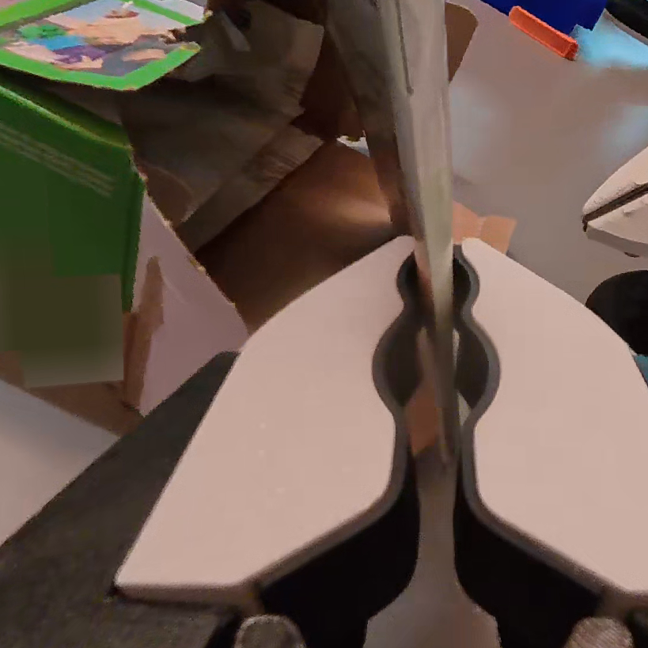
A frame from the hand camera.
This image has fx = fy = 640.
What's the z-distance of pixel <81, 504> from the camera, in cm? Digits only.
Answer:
8
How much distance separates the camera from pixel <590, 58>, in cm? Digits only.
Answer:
58
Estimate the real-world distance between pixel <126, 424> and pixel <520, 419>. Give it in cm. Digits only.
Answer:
16
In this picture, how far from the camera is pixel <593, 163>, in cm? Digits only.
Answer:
43
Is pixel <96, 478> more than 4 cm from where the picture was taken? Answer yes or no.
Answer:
Yes
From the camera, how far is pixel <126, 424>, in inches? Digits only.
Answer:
8
